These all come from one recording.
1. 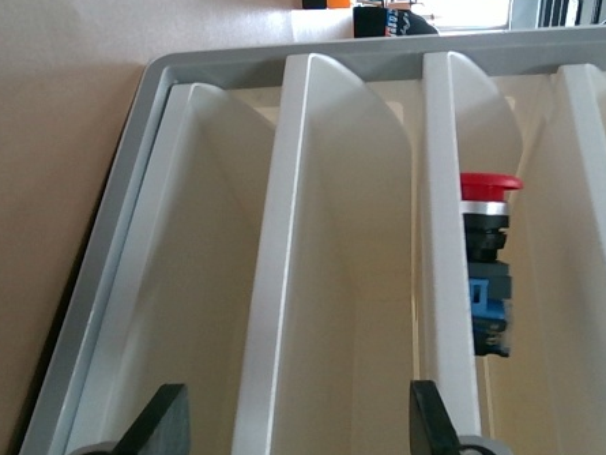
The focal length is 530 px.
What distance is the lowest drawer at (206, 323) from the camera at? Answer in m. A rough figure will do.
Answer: approx. 0.29 m
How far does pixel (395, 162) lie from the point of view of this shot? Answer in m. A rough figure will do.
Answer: approx. 0.31 m
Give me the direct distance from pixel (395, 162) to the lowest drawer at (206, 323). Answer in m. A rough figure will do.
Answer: approx. 0.14 m
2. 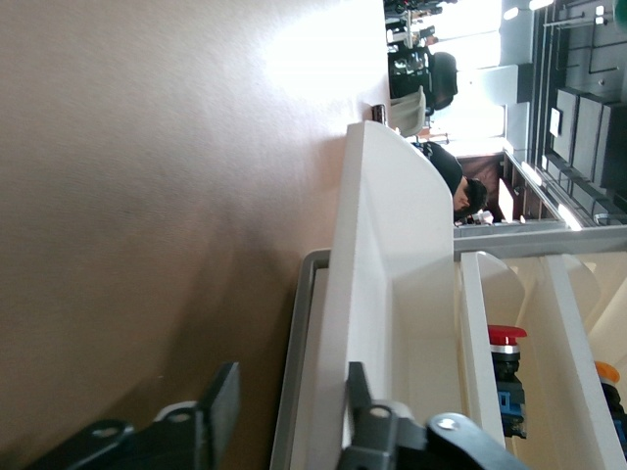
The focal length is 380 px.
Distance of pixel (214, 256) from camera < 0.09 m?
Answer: nope
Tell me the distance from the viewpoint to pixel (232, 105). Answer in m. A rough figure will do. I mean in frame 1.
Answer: approx. 0.29 m
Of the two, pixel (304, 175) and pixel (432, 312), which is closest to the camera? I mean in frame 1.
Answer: pixel (432, 312)
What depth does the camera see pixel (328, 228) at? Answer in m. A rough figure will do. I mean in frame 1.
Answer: approx. 0.31 m
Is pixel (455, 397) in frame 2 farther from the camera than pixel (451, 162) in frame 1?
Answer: yep
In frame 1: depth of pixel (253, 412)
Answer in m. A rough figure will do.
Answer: approx. 0.18 m
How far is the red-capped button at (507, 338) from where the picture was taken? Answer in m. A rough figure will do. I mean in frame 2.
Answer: approx. 0.29 m
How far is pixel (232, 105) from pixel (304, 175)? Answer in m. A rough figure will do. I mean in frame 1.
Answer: approx. 0.08 m
